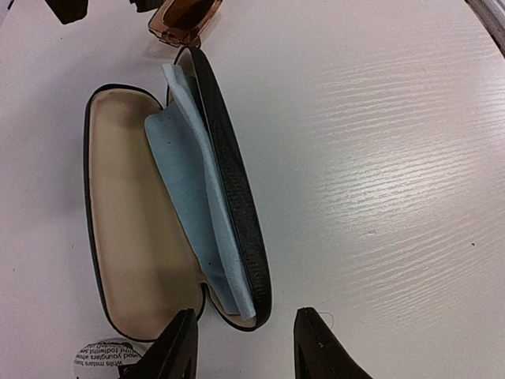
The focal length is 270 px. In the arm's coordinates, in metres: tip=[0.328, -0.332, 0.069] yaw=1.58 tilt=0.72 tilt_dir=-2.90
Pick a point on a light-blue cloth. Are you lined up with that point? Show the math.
Light-blue cloth: pixel (177, 136)
Where the gripper would land, going straight down: (248, 318)
Offset right in the image: about -0.051 m
Offset up in the image: about 0.098 m
Image right, in the arm's axes = (cos(yaw), sin(yaw)) = (cos(1.58), sin(1.58)) = (-0.009, 1.000)
Image up, in the arm's axes = (-sin(yaw), cos(yaw)) = (-1.000, -0.009)
Move = offset right * image right + offset up * image up = -0.051 * (-0.009, 1.000) + 0.098 * (-1.000, -0.009) = (-0.098, -0.052) m
Target = tip + move = (0.328, -0.332) + (-0.098, -0.052) = (0.230, -0.384) m
Distance to move = sqrt((-0.098)^2 + (-0.052)^2) = 0.111 m
Lined up (within 0.02 m)? 0.111 >= 0.02, so no
